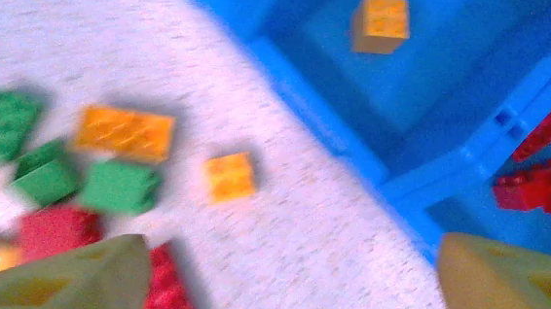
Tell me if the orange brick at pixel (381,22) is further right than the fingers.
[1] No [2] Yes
2
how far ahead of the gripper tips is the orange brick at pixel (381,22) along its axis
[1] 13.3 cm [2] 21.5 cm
2
